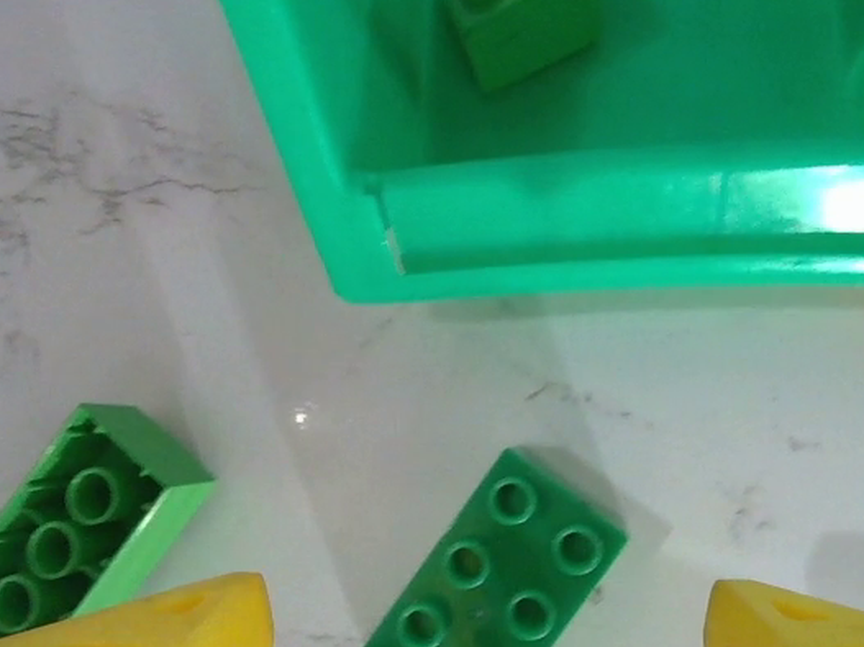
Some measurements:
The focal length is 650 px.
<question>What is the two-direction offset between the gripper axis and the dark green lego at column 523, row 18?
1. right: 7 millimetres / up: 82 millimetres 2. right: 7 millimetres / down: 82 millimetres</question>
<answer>1</answer>
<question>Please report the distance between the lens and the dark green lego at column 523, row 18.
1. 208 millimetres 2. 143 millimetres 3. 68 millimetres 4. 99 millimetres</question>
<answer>2</answer>
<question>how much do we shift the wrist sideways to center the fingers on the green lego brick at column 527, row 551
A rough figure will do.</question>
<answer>Right: 8 millimetres.</answer>
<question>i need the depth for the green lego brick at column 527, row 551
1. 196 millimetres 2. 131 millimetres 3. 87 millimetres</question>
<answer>2</answer>
